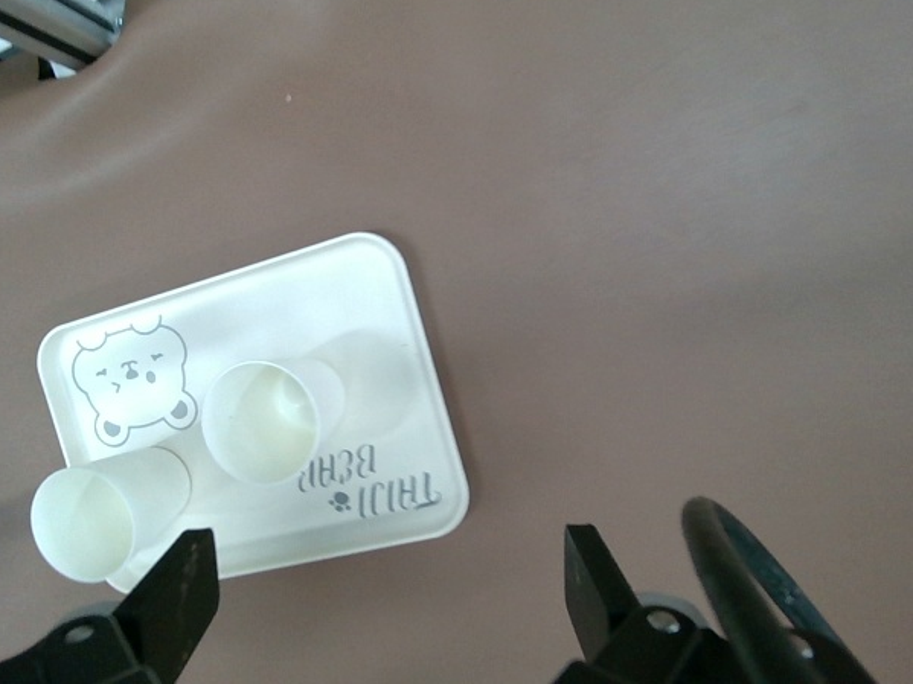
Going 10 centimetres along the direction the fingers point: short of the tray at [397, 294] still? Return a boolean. True
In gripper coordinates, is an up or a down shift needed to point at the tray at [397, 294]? Up
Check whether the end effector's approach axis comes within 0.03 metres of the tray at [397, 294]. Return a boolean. False
